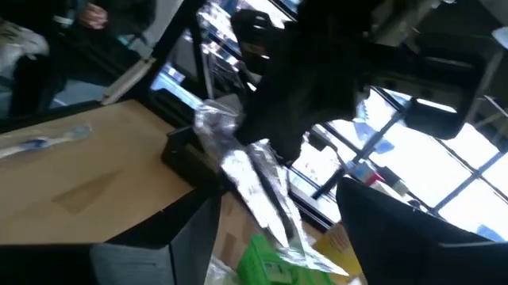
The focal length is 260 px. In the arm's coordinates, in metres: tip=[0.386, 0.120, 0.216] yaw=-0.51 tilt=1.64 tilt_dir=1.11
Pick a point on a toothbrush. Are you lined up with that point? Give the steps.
Toothbrush: pixel (37, 143)
Where the gripper would land, going straight down: below the image
Offset right in the image ≈ -0.209 m
Offset up in the image ≈ 0.204 m
Image right, in the arm's axes = (cos(yaw), sin(yaw)) = (cos(-0.51), sin(-0.51)) = (0.873, -0.488)
Image up, in the arm's axes = (-sin(yaw), cos(yaw)) = (0.488, 0.873)
Move = offset right × image right + offset up × image up = -0.209 × (0.873, -0.488) + 0.204 × (0.488, 0.873) = (-0.083, 0.280) m
Goal = tip + move = (0.386, 0.120) + (-0.083, 0.280) = (0.303, 0.400) m
Length of the move = √((-0.083)² + 0.280²) = 0.292 m
Lined up (within 0.02 m)? 0.292 ≥ 0.02, so no
